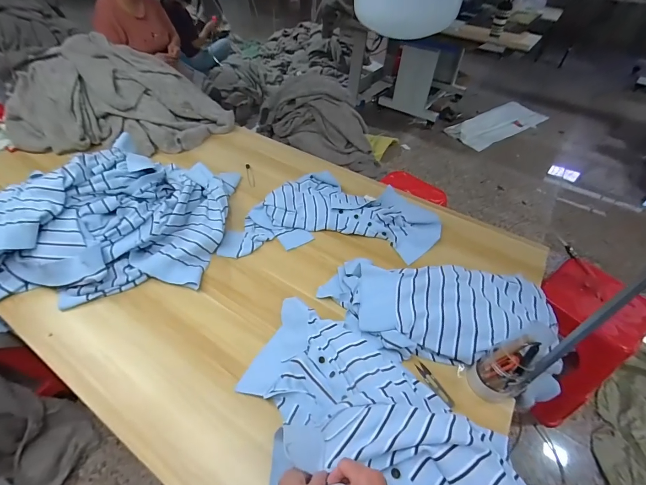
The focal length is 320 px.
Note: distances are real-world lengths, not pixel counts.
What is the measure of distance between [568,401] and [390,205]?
1045 mm

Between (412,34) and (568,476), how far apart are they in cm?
159.4

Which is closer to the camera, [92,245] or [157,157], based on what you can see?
[92,245]

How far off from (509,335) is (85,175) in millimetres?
1093

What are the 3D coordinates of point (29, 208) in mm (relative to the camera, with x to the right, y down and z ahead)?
(-709, -82, 780)

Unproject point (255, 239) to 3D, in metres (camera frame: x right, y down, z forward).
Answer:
(-0.197, -0.009, 0.937)

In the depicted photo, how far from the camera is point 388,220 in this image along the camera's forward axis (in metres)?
0.980

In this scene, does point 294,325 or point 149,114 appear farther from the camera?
point 149,114

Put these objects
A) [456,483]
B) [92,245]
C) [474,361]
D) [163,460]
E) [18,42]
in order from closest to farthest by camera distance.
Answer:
[456,483]
[163,460]
[474,361]
[92,245]
[18,42]

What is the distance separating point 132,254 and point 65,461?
91.3 cm

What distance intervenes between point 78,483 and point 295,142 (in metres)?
1.975

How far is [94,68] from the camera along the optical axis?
1.249 m

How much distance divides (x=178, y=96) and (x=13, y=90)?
591 millimetres

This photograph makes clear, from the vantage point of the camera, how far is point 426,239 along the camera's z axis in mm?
957

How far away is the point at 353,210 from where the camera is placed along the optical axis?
39.17 inches

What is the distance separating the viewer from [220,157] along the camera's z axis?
49.65 inches

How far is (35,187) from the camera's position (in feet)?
2.645

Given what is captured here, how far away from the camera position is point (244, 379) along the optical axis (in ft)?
2.209

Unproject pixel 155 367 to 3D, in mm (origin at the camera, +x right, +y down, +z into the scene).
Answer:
(-356, 266, 688)

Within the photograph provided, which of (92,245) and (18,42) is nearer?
(92,245)

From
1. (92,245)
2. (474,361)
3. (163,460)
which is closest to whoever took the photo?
(163,460)

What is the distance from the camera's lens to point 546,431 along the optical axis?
50.35 inches

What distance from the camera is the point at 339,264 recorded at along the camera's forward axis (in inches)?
34.81
